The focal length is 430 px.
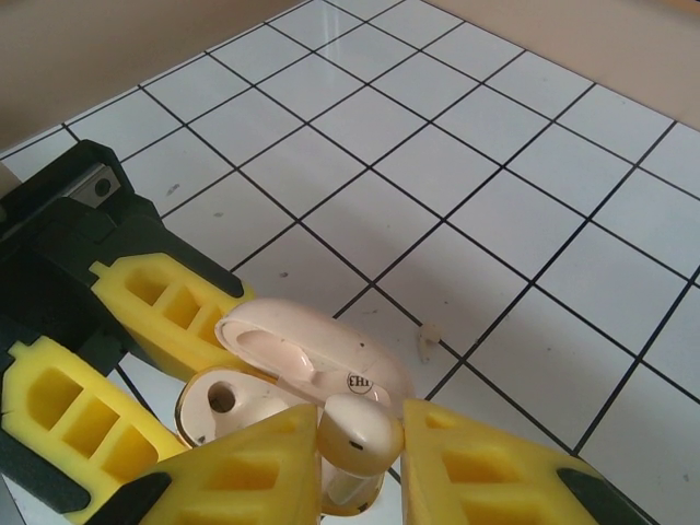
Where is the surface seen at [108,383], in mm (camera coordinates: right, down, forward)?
(-59, 28, 104)

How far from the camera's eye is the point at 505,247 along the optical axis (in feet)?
1.32

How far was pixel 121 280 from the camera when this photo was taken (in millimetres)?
115

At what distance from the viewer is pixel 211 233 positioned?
1.362ft

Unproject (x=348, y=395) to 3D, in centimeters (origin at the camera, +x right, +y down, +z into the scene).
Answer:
(0.0, 2.7, 9.0)

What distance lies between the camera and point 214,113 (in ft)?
1.67

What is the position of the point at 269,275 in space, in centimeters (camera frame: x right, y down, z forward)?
(-7.2, 0.7, 39.0)

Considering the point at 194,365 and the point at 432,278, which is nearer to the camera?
the point at 194,365

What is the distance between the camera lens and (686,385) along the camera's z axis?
1.086ft

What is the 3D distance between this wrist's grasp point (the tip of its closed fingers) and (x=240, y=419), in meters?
0.03

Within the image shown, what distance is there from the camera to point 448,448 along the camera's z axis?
6.9 centimetres

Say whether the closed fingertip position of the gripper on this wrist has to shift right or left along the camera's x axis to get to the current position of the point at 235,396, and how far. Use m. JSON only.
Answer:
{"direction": "left", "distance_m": 0.031}

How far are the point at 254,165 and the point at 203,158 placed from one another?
0.06 m

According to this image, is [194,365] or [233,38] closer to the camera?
[194,365]

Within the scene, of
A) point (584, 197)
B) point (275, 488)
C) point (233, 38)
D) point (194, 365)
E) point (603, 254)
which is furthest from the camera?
point (233, 38)

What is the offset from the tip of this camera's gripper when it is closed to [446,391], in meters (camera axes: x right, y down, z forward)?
(0.073, 0.061, 0.239)

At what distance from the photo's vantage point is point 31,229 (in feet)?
0.40

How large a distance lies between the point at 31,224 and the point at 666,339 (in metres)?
0.42

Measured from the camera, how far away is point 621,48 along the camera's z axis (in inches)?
19.19

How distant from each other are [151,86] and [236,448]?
1.904 ft

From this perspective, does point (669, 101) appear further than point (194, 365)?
Yes

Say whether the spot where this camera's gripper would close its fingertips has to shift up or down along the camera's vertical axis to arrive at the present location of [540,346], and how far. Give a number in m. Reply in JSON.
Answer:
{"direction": "down", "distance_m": 0.030}

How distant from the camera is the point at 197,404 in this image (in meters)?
0.10

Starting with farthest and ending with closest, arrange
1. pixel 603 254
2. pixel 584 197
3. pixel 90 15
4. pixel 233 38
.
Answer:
pixel 233 38
pixel 90 15
pixel 584 197
pixel 603 254

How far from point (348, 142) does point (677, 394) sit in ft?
1.24

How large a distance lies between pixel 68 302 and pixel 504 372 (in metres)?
0.30
